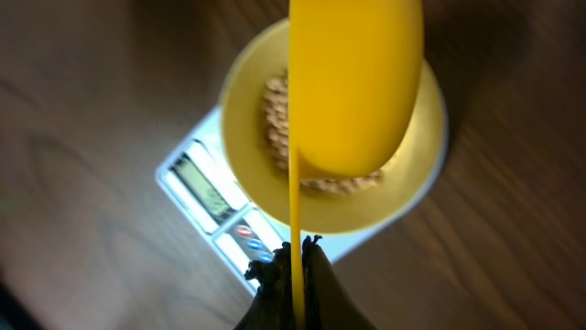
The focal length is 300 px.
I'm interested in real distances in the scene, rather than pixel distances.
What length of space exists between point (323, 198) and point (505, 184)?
14.1cm

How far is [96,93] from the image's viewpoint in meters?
0.276

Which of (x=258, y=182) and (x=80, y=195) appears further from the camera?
(x=80, y=195)

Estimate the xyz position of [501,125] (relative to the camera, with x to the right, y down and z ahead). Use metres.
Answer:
(0.154, -0.028, 0.215)

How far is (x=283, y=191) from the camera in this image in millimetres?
194

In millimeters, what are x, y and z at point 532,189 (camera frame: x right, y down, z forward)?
(179, 19, 217)

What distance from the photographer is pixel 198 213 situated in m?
0.258

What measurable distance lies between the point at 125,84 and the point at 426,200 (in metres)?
0.278

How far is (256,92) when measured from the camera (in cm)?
18.6

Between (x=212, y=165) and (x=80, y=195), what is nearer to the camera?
(x=212, y=165)

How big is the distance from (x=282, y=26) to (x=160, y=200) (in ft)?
0.666

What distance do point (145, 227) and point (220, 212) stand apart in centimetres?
9.3

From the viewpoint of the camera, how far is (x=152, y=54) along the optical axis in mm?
259

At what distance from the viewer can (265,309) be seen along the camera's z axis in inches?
2.46

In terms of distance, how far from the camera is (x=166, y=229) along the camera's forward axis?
28.4cm

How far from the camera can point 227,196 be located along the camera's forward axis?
245 mm

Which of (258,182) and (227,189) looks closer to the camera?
(258,182)

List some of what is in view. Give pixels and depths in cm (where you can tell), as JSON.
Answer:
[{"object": "small round pale yellow bowl", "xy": [240, 120], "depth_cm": 18.1}, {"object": "white rectangular digital scale", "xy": [209, 192], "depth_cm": 25.0}, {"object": "bright yellow plastic scoop", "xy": [357, 92]}]
